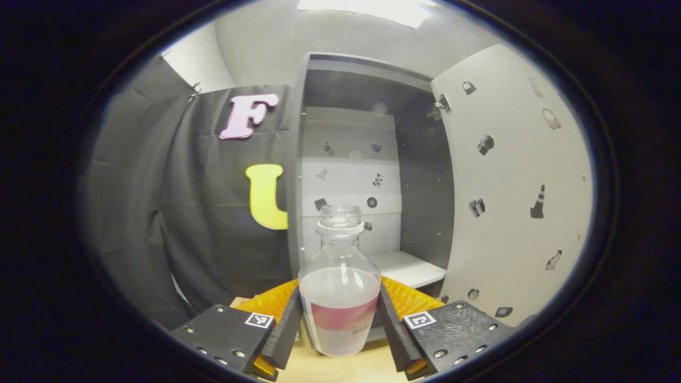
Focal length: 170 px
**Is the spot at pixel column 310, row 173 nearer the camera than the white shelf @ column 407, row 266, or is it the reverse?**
It looks like the white shelf @ column 407, row 266 is nearer.

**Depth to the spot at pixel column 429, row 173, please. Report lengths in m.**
0.446 metres, roughly.

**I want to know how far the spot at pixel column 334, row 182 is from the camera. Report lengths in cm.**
Close to 56.6 centimetres.

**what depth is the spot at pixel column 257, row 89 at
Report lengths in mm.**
Roughly 769 millimetres from the viewpoint.

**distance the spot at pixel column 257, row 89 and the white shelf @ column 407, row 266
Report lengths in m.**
1.263 metres

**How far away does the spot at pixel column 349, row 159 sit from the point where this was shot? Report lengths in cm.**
58.5 centimetres, roughly.

